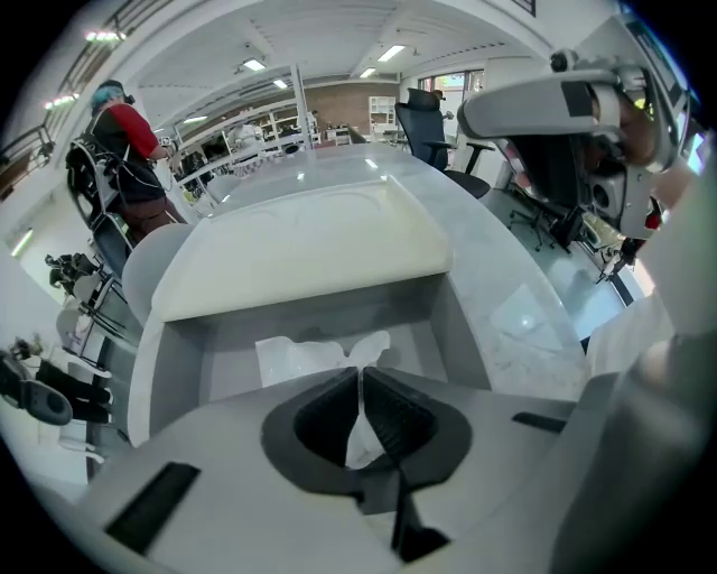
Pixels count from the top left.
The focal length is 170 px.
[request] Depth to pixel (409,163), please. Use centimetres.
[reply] Approximately 47.8 centimetres.
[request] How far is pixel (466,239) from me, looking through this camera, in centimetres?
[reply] Roughly 23.0 centimetres.
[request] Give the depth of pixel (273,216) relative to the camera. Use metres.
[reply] 0.158 metres or so.
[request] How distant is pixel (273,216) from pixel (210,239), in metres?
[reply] It comes to 0.080 metres.
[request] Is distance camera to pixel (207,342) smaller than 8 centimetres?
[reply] no
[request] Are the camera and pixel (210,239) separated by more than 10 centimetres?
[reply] yes
